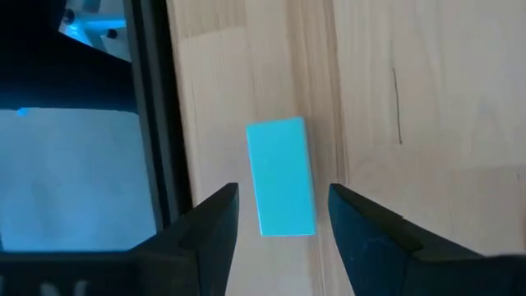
fingertips → the mint green block: 15mm
